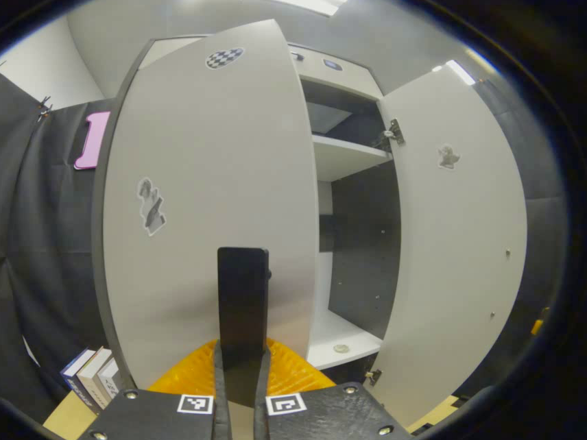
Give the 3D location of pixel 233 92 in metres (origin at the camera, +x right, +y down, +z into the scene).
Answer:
(-0.041, -0.121, 0.148)

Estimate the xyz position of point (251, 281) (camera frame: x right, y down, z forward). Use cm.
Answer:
(-2.0, 3.4, 10.2)

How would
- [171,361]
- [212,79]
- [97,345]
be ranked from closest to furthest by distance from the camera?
[171,361] < [212,79] < [97,345]

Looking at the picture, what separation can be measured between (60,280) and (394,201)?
43.00 inches

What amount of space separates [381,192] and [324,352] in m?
0.384

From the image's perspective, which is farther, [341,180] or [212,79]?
[341,180]

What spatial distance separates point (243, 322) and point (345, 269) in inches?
19.18

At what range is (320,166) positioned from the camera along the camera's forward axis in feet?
1.549

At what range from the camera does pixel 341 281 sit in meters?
0.558

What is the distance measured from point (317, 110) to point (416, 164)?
11.12 inches

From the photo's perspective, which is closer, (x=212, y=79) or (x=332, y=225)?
(x=212, y=79)

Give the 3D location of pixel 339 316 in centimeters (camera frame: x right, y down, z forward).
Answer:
(14.2, 29.2, 54.5)

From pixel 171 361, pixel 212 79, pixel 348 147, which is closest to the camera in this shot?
pixel 171 361

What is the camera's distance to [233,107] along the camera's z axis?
147mm

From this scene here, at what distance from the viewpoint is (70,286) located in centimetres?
45.6

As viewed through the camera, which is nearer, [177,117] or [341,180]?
[177,117]

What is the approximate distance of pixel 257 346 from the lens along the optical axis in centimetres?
9.6

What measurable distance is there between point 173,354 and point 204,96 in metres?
0.233

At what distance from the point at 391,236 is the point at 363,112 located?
0.315 metres

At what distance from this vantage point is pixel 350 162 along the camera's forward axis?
44.6cm

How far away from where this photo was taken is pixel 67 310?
42.5 centimetres

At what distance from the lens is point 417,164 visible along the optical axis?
331 millimetres

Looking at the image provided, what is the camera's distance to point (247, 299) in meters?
0.100
